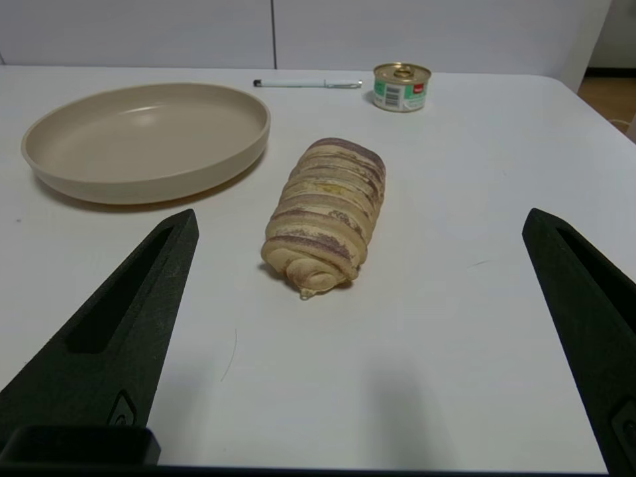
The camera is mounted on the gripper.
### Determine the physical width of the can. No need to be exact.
Edge to edge, the can spans 2 inches.

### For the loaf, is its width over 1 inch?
Yes.

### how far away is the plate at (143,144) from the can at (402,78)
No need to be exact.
The distance of the can at (402,78) from the plate at (143,144) is about 11 inches.

